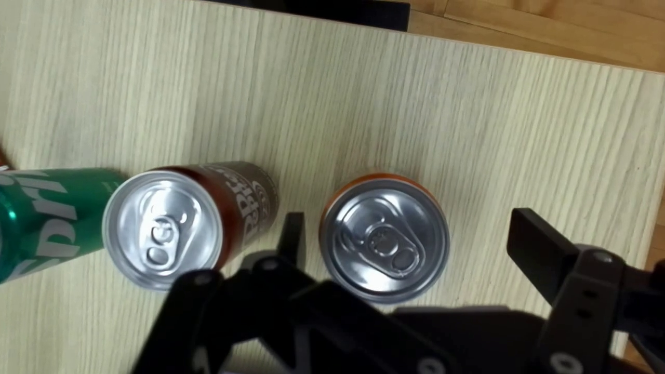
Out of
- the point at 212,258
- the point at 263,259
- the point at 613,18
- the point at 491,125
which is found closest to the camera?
the point at 263,259

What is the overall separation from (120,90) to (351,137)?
16.7 centimetres

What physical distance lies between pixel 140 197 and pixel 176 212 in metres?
0.017

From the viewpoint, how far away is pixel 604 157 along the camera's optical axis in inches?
10.11

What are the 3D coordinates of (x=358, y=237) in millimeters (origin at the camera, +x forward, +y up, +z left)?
(158, -21, -9)

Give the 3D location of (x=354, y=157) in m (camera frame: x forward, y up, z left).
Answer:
(0.265, 0.021, -0.013)

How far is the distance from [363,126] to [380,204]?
11.7 centimetres

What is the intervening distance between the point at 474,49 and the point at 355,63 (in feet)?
0.264

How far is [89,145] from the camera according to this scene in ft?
0.899

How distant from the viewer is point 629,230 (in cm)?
25.9

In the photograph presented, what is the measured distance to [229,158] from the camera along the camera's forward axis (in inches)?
10.63

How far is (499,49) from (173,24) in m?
0.223

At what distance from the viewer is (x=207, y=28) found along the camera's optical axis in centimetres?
26.4

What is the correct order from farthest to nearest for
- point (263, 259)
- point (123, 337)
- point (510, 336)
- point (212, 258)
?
1. point (123, 337)
2. point (212, 258)
3. point (263, 259)
4. point (510, 336)

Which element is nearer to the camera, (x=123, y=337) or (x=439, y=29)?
(x=123, y=337)

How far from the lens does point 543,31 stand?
935 mm

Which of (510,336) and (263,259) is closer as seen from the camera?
(510,336)

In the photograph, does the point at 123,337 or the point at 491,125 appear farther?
the point at 123,337

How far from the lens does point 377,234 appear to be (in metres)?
0.157

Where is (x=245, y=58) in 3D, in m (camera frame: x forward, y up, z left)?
(0.264, 0.089, 0.062)

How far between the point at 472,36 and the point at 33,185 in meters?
0.976

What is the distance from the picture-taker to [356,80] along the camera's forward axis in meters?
0.261

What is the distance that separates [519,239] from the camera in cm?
15.2
